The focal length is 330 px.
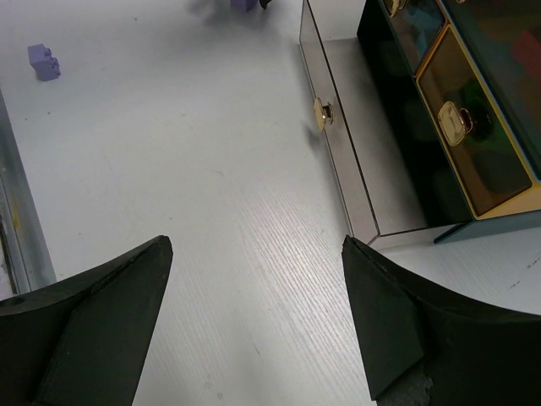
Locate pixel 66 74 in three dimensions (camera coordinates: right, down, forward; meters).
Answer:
(-0.284, -0.185, 0.455)

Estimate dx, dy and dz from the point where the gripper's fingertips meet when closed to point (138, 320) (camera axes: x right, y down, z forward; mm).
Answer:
(-39, 22, -37)

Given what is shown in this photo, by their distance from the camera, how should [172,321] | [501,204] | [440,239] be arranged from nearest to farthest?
[501,204]
[172,321]
[440,239]

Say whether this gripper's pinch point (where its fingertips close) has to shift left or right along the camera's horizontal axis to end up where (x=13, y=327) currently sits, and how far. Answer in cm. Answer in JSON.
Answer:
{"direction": "left", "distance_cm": 3.9}

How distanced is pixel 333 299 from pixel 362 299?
0.236 m

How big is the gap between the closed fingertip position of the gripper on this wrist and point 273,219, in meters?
0.231

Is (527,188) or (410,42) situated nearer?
(527,188)

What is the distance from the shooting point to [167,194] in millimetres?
390

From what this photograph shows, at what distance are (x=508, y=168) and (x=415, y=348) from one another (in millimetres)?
238

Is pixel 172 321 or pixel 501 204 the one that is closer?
pixel 501 204

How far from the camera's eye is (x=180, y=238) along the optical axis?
1.211 feet

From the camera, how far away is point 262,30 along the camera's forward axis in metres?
0.494

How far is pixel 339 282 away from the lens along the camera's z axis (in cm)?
35.5

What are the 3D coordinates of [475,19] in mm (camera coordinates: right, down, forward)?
(168, -154, 268)

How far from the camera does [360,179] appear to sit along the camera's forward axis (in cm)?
32.0

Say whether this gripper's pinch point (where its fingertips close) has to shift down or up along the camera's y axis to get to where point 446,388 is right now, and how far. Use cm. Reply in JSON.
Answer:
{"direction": "down", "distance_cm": 2.1}

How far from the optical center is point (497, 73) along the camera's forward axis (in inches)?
9.93

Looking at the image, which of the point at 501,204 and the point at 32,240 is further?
the point at 32,240

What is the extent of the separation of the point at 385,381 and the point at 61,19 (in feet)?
2.061

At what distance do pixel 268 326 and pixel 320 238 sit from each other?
4.32 inches

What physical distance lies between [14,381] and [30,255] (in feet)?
1.207

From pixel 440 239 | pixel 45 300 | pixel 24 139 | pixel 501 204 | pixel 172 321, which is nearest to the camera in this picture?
pixel 45 300

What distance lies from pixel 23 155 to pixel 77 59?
16.1cm

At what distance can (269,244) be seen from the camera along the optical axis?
0.369 metres

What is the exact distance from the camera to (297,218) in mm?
382

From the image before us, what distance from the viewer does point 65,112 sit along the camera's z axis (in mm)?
431

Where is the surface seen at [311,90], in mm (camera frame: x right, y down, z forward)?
(56, -161, 453)
